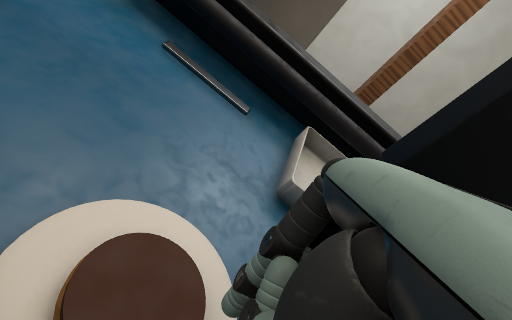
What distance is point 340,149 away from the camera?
69.2 cm

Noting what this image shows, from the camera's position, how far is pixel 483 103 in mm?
130

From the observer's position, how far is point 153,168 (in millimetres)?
364

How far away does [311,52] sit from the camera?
3.912 m

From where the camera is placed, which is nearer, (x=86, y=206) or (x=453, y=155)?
(x=453, y=155)

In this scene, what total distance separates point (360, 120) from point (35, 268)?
60.0 cm

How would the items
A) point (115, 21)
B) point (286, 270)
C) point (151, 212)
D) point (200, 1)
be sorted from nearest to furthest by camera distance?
point (286, 270), point (151, 212), point (115, 21), point (200, 1)

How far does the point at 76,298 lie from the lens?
20.5cm

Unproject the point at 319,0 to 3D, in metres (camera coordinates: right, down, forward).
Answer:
(0.329, -0.827, 1.528)

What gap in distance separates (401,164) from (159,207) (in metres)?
0.251

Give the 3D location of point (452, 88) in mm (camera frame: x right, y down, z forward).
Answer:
(2448, -891, 3672)

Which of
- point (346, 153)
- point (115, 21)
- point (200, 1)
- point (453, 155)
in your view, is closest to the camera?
point (453, 155)

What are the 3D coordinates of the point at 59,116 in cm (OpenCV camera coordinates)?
(-22.1, -4.9, 33.1)

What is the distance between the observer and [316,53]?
3.901 metres

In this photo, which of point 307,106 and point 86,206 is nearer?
point 86,206

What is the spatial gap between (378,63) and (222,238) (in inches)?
156.76

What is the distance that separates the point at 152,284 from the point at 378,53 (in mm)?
4079

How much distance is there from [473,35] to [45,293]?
4.339 meters

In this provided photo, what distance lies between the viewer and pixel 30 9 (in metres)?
0.403

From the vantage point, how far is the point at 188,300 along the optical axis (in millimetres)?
249

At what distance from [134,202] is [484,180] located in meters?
0.290

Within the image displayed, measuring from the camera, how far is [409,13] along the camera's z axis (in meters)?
3.392

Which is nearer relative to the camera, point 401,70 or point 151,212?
point 151,212
